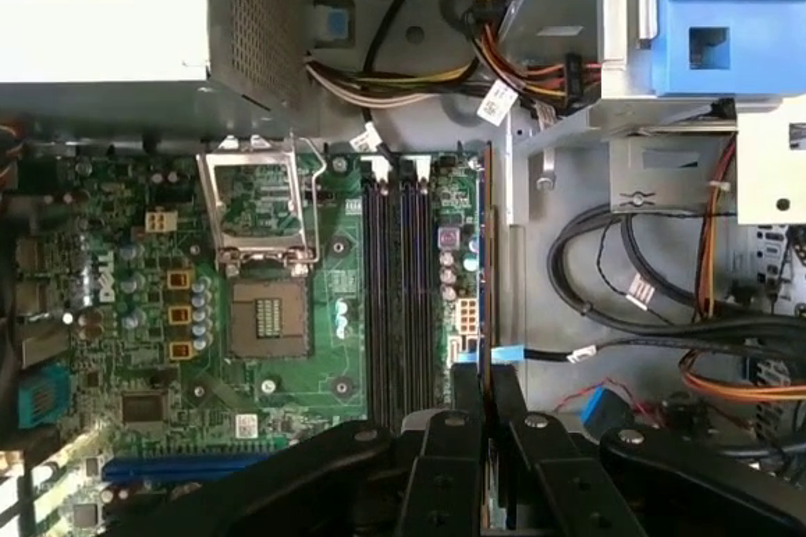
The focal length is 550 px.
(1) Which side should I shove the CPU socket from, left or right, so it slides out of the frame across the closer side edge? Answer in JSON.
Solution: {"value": "right"}
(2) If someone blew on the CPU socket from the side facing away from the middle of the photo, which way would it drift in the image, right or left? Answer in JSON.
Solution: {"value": "right"}
